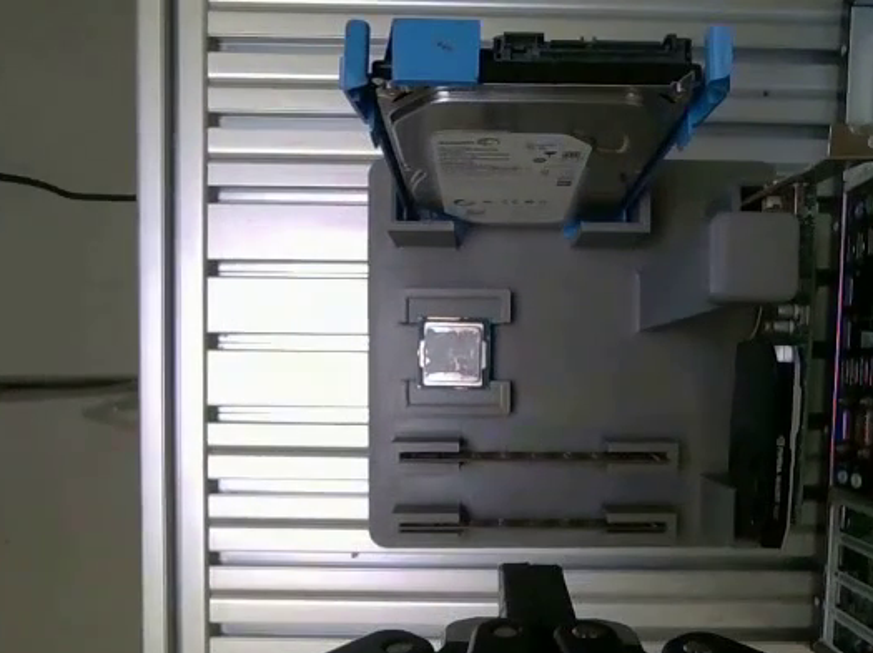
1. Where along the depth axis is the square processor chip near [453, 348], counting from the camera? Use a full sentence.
The z-distance from the camera to the square processor chip near [453, 348] is 336 millimeters.
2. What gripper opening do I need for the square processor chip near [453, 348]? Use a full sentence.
Edge to edge, the square processor chip near [453, 348] spans 36 millimeters.
